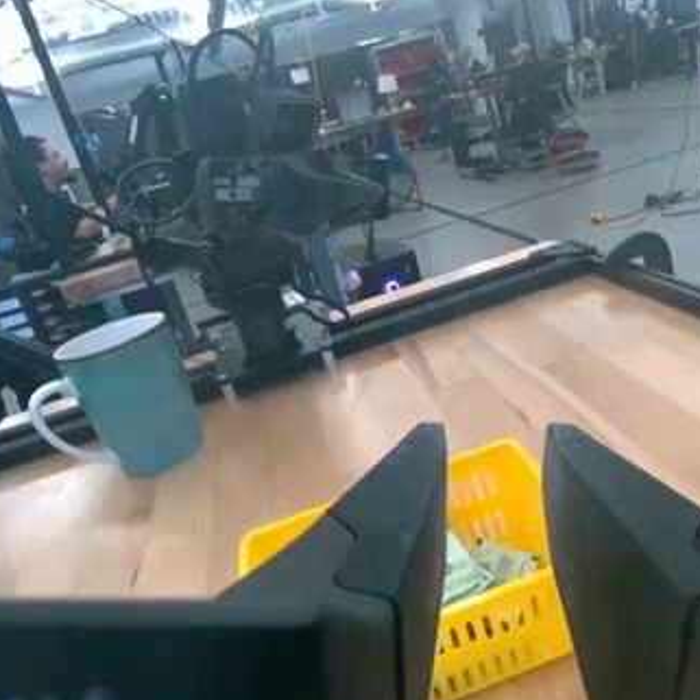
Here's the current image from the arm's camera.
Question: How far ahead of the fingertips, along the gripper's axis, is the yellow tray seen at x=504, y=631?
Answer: Roughly 131 millimeters.

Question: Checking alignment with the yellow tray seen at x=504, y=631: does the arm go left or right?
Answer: Right.

